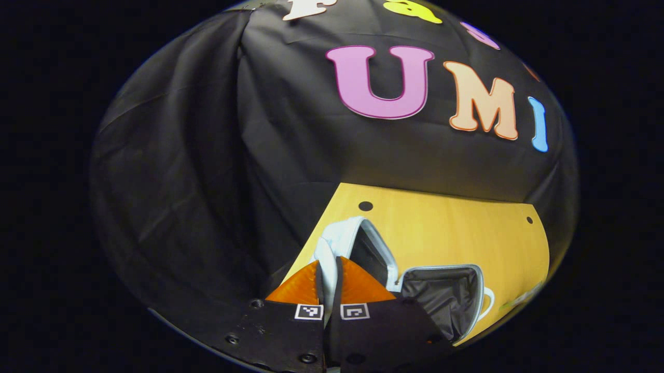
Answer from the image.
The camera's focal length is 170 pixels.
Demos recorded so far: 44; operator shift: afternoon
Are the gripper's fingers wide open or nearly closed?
The gripper's fingers are nearly closed.
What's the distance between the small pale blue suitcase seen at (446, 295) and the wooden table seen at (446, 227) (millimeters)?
About 277 mm, straight-line.
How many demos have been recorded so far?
So far, 44 demos have been recorded.
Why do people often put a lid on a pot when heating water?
A lid keeps heat in, so the water boils sooner.
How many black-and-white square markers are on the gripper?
There are two square markers on the gripper.
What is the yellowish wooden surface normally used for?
It is normally used as a flat place to put things or work on them.
